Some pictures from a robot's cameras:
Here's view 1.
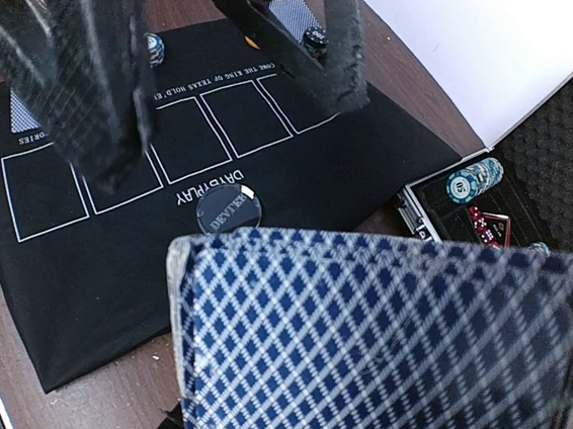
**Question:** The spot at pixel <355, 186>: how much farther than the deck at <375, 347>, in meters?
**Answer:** 0.292 m more distance.

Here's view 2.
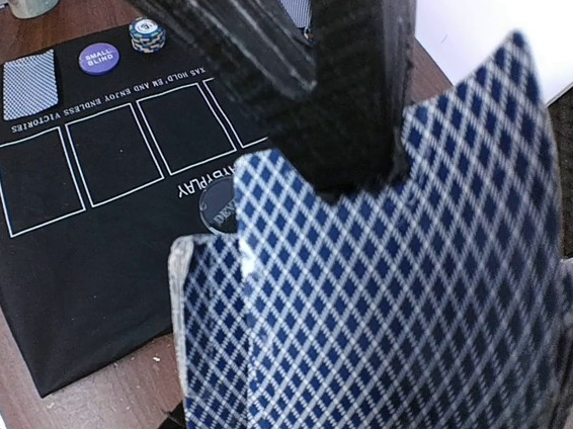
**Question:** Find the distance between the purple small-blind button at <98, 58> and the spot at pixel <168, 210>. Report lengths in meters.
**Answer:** Approximately 0.203 m.

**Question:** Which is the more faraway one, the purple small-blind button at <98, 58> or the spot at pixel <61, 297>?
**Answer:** Probably the purple small-blind button at <98, 58>.

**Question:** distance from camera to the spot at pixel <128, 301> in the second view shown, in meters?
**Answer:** Somewhere near 0.242 m.

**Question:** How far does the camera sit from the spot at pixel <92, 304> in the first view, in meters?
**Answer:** Maybe 0.244 m.

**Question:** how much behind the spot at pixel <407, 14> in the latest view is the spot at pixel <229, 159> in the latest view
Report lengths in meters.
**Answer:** Close to 0.282 m.

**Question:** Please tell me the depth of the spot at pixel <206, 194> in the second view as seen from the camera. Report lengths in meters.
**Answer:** 0.299 m, roughly.

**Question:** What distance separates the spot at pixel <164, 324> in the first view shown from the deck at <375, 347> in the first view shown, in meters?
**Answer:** Straight line: 0.242 m.

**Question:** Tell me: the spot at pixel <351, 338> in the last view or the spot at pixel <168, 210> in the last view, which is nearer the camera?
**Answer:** The spot at pixel <351, 338> in the last view is closest.

